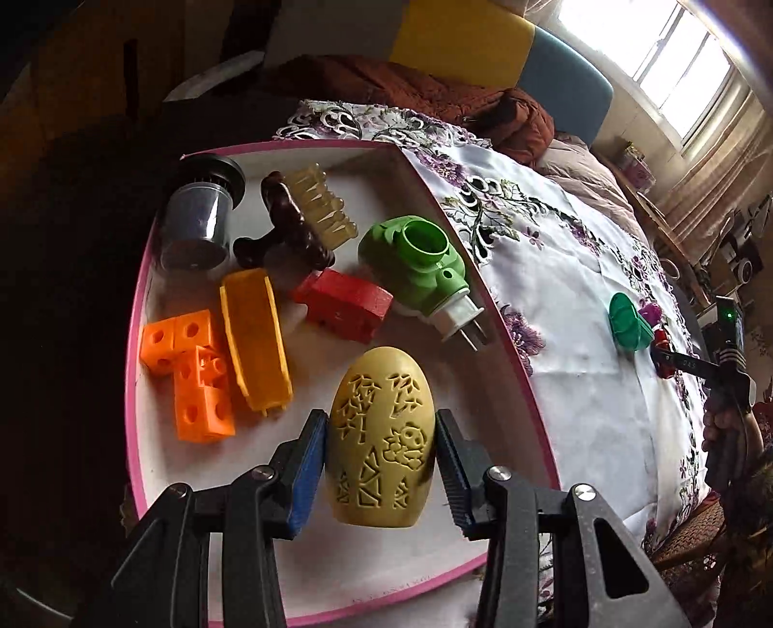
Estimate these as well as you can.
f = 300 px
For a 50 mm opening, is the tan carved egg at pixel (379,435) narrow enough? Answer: yes
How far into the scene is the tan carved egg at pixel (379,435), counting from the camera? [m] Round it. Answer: 0.10 m, roughly.
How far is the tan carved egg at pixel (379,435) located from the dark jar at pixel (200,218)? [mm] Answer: Looks like 141 mm.
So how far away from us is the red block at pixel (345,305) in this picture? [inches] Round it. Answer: It's roughly 6 in from the lens.
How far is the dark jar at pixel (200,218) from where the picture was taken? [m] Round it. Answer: Looks like 0.13 m.
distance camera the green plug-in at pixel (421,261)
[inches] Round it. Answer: Somewhere near 6 in.
